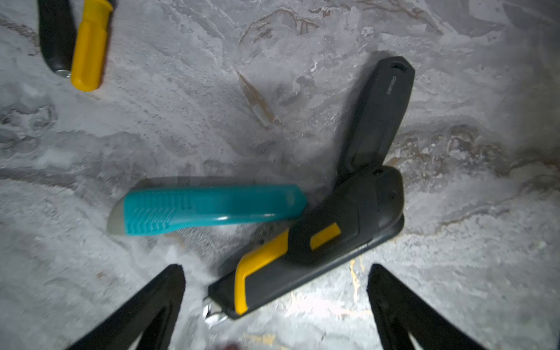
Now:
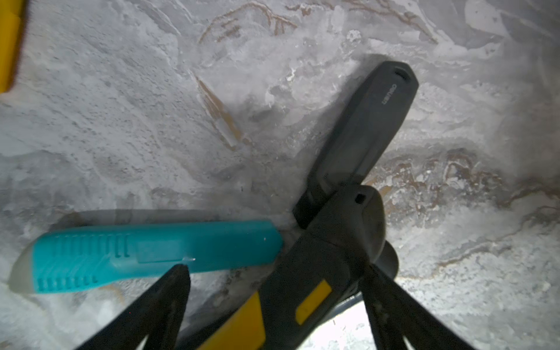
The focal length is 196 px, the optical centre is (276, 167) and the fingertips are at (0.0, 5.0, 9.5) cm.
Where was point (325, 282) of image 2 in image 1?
[336, 224]
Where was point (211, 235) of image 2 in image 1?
[251, 194]
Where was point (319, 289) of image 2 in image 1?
[331, 228]
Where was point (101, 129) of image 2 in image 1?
[165, 114]
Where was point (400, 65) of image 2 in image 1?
[398, 59]
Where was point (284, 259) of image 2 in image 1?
[309, 212]
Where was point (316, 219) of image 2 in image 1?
[340, 187]
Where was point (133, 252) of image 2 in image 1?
[194, 205]
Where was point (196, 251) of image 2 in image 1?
[240, 206]
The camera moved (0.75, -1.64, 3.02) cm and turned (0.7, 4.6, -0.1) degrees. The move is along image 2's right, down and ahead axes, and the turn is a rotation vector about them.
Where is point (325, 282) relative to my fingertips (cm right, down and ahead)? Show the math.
In image 1: (336, 224)
Lens distortion: small
With the camera's turn undone = (336, 224) rotated by (-0.7, -4.6, 0.1) degrees = (319, 225)
Disparity in y = 225 - 282 = -57 px
Pixels from centre = 225 - 167 = 58 px
Depth = (focal length × move down - pixels from centre × move ahead) / disparity = (196 × (-1.64) - 58 × 3.02) / (-57) = (-321.44 - 175.16) / (-57) = -496.6 / (-57) = 8.7 cm
Right of the camera ≈ 2.2 cm
Down from the camera ≈ 4.8 cm
From the fingertips = (right, down, depth) - fingertips = (2.2, 4.8, 8.7) - (0.0, 5.0, 9.5) = (2.2, -0.2, -0.8) cm
Between the fingers? maybe
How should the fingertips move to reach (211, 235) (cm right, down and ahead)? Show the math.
In image 1: (251, 194)
Lens distortion: small
With the camera's turn undone = (251, 194) rotated by (-0.7, -4.6, 0.1) degrees = (235, 197)
Disparity in y = 197 - 235 = -38 px
Pixels from centre = 197 - 167 = 30 px
Depth = (focal length × move down - pixels from centre × move ahead) / disparity = (196 × (-1.64) - 30 × 3.02) / (-38) = (-321.44 - 90.6) / (-38) = -412.04 / (-38) = 10.8 cm
Right of the camera ≈ -3.6 cm
Down from the camera ≈ 3.5 cm
From the fingertips = (right, down, depth) - fingertips = (-3.6, 3.5, 10.8) - (0.0, 5.0, 9.5) = (-3.6, -1.5, 1.3) cm
Between the fingers? no
